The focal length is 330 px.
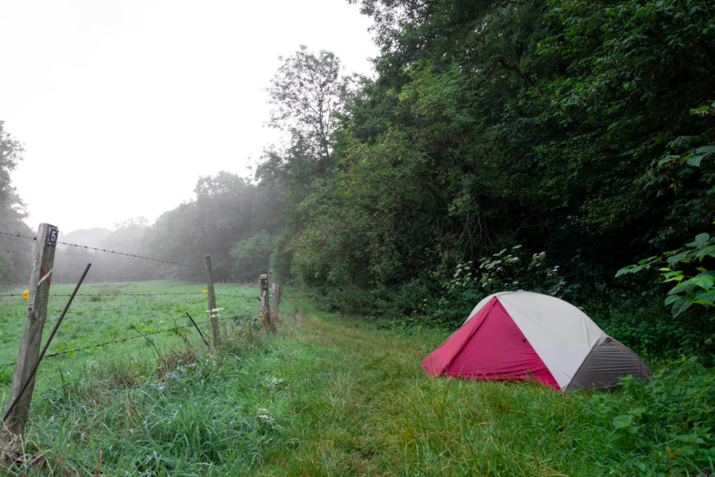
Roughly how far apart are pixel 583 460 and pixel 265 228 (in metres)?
45.8

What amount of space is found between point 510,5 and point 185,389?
10.2 metres

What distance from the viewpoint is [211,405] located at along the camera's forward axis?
2.98 m

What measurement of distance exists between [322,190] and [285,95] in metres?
8.11

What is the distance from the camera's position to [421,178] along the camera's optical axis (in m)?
10.1

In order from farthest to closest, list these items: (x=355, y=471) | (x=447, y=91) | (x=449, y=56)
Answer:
(x=449, y=56) → (x=447, y=91) → (x=355, y=471)

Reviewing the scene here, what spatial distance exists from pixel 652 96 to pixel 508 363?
3901mm

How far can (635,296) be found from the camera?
7.03m

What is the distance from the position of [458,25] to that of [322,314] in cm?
1069

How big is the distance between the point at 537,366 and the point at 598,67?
4038 mm

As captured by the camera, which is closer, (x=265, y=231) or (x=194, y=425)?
(x=194, y=425)

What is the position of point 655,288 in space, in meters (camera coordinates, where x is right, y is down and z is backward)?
(5.02, 0.85, -5.64)

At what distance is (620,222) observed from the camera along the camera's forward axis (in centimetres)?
616

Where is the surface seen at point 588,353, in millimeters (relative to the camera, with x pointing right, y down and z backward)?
(2652, 1319, -3838)

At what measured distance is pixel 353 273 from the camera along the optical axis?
42.0ft

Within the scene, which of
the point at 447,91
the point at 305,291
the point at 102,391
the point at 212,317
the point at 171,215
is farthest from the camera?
the point at 171,215

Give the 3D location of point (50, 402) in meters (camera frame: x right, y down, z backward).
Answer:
(-2.74, 1.47, -2.98)

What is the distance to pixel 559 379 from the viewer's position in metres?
3.73

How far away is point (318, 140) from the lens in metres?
20.7

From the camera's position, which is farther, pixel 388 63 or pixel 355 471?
pixel 388 63

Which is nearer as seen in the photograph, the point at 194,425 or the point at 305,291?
the point at 194,425

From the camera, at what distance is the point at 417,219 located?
11477mm

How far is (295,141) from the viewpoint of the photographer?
67.9 feet
